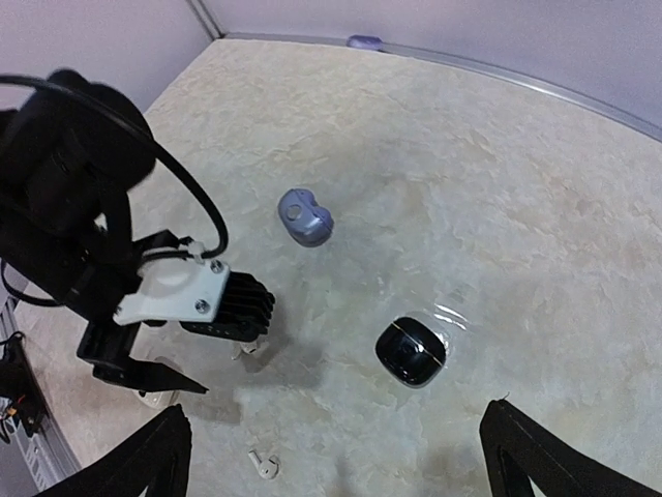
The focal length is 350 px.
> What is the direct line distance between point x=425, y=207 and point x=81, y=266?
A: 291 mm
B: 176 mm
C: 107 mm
A
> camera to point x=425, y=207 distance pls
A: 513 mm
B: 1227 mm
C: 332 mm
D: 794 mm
C
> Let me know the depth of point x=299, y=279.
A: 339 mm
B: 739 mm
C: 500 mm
A
